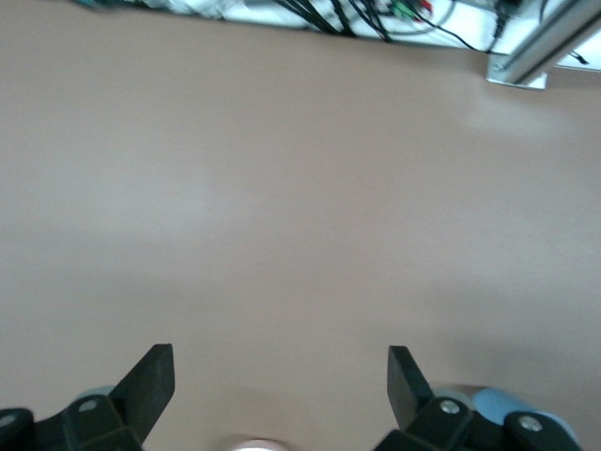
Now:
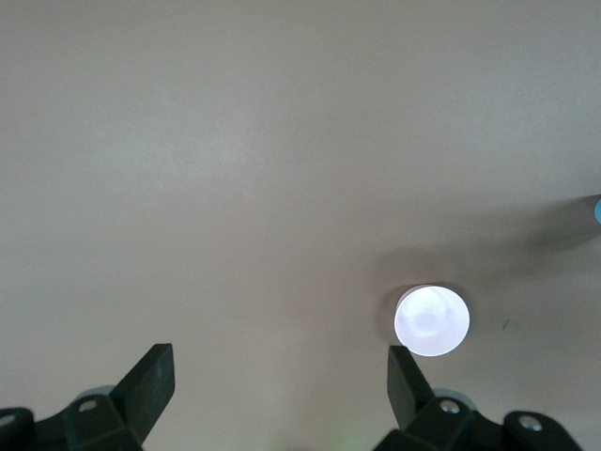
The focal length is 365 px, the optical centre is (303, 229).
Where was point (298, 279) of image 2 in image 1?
hidden
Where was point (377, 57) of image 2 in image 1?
[268, 180]
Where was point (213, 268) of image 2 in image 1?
[40, 356]
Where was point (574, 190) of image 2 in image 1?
[452, 374]
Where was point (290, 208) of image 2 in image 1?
[141, 312]
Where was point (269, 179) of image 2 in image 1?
[128, 275]
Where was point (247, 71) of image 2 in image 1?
[136, 160]
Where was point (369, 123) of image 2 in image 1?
[245, 244]
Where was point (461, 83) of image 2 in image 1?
[349, 227]
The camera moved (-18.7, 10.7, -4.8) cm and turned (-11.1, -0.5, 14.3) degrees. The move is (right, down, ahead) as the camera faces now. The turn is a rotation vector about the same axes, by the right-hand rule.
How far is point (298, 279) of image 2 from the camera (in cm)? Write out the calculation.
In image 1: hidden, so can't triangulate
Depth by eye ≈ 62.1 cm
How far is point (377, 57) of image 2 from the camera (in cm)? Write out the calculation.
In image 1: (268, 180)
Lens distortion: small
With the camera's turn undone = (268, 180) rotated by (11.1, 0.5, -14.3) degrees = (249, 116)
Disparity in x = 249 - 377 = -128 px
Pixels from centre = 249 - 303 = -54 px
Depth = (focal length · move right - pixels from centre · move ahead) / disparity = (365 · (-18.7) - (-54) · (-4.8)) / (-128) = (-6825.5 - 259.2) / (-128) = -7084.7 / (-128) = 55.3 cm
